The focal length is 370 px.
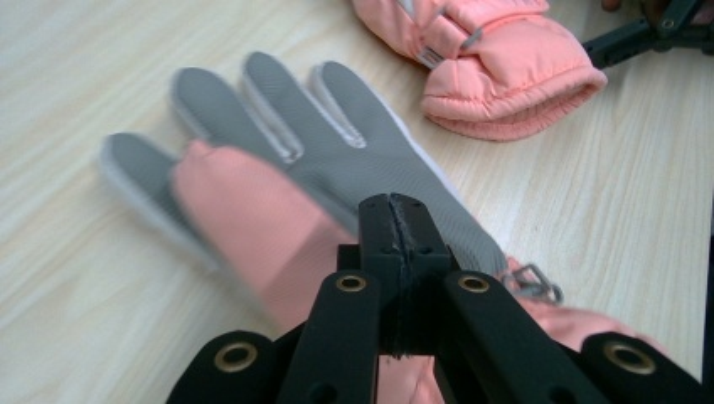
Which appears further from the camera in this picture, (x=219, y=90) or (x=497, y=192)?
(x=497, y=192)

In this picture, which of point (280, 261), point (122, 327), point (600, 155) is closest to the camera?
point (280, 261)

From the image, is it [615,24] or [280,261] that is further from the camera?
[615,24]

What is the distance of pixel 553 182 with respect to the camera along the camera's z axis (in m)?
0.202

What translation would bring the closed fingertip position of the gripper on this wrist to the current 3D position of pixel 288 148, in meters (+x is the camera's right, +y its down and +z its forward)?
(-0.041, -0.032, 0.053)

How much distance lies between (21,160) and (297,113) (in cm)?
11.9

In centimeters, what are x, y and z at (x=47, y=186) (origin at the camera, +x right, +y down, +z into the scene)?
(-13.0, -0.7, 15.3)

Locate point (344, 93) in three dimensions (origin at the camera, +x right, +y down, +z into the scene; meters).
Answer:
(-0.006, -0.053, 0.177)

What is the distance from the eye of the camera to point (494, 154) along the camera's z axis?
202mm

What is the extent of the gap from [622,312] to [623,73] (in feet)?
0.551

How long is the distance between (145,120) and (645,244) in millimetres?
266

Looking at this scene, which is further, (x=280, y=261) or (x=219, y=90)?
(x=219, y=90)

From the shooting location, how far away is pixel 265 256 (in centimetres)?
11.3

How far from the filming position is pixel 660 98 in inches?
9.71

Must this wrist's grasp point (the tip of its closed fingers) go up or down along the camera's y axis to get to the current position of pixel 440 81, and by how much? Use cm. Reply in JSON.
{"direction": "up", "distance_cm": 6.4}

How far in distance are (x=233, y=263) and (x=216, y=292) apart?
3.7cm

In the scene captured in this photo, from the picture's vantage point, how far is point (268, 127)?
169mm

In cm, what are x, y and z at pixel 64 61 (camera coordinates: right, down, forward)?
(-14.2, -6.9, 17.6)

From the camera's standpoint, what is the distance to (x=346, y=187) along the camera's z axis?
0.151m

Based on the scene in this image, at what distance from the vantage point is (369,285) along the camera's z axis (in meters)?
0.071

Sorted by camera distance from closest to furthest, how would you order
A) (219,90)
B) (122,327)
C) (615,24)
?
(122,327) → (219,90) → (615,24)

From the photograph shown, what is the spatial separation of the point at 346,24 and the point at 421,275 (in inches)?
7.36

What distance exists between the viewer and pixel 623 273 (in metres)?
0.187

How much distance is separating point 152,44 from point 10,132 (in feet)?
0.245

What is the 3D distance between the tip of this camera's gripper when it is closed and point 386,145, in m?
0.066

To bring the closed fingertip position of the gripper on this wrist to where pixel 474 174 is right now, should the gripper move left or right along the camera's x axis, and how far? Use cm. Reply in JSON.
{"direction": "right", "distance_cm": 5.2}

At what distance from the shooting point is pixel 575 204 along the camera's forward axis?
0.199 m
